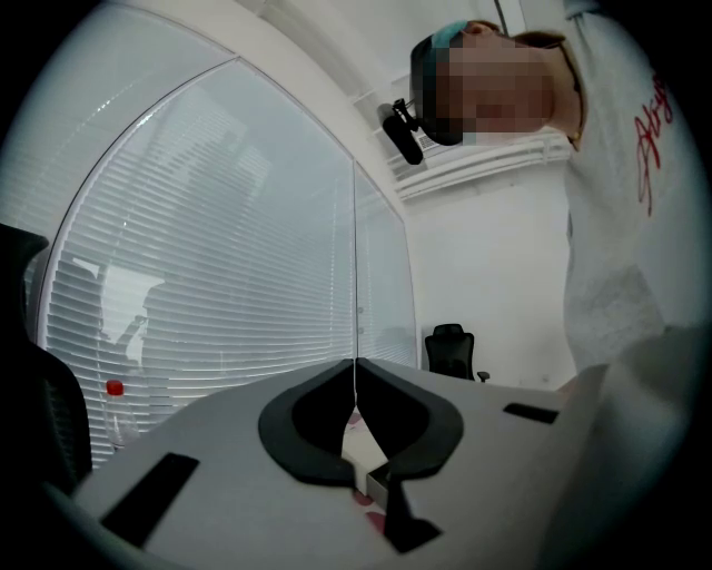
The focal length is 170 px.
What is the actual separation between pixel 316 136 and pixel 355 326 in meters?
1.160

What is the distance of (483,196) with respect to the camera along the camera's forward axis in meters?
1.678

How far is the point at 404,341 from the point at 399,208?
4.959 feet

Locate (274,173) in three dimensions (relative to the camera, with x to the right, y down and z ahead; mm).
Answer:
(-323, -445, 570)

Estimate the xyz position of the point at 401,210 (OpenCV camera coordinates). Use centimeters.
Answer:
(57.9, -88.8, 193.5)

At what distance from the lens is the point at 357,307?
890 mm

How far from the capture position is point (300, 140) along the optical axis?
71.2cm

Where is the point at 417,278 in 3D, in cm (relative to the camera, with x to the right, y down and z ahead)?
(77.1, -4.8, 195.6)

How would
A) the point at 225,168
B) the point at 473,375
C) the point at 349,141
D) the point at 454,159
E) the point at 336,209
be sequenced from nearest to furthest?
1. the point at 225,168
2. the point at 336,209
3. the point at 349,141
4. the point at 473,375
5. the point at 454,159

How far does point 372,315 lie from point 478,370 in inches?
56.20

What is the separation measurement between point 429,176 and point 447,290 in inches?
53.19

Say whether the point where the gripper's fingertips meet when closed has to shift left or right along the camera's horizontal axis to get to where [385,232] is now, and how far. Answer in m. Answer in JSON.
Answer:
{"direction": "right", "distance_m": 0.264}

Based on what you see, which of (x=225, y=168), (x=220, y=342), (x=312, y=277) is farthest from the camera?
(x=312, y=277)

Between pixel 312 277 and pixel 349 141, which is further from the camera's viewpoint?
pixel 349 141

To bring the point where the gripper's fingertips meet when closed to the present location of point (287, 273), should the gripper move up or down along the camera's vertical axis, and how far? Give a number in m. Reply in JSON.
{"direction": "up", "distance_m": 0.088}

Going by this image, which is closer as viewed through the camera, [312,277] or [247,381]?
[247,381]

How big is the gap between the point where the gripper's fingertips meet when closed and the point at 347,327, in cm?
72.1

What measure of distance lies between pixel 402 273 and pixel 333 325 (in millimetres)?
1037

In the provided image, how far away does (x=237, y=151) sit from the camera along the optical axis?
43.5 centimetres

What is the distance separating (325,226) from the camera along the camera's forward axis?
2.608 feet

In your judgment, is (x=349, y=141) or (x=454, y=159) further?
(x=454, y=159)

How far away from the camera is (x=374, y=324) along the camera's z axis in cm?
99.9

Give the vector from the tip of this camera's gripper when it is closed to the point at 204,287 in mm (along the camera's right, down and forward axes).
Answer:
(-396, -40, 238)

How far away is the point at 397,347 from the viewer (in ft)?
4.060

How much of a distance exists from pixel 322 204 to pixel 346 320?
23.50 inches

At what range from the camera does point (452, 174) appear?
5.258 ft

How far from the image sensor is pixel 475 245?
1.659 m
